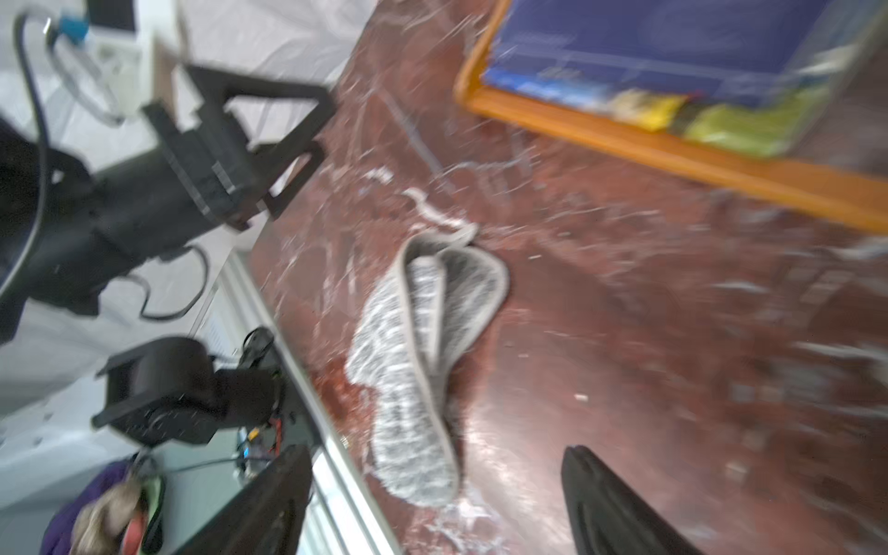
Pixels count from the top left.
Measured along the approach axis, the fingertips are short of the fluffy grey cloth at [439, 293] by 13.9 centimeters.
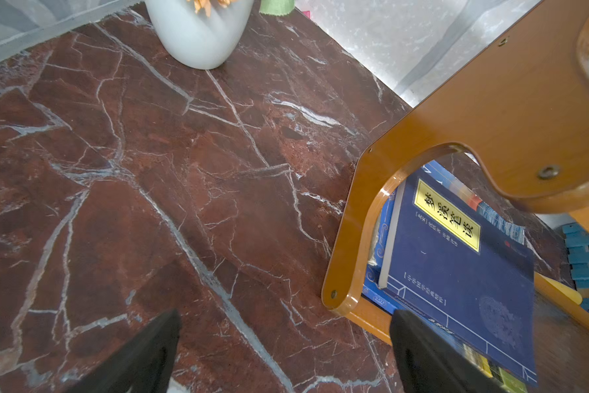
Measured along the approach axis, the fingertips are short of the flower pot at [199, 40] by 17.3 centimeters.
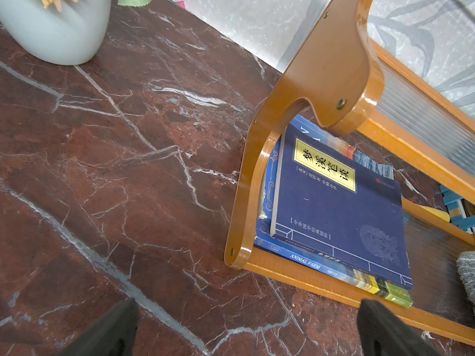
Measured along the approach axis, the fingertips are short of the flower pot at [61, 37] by 17.7 centimeters.
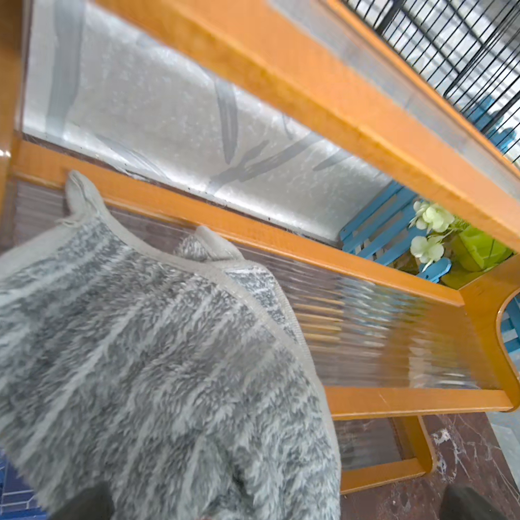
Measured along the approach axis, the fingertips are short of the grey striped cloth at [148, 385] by 4.8 centimeters.
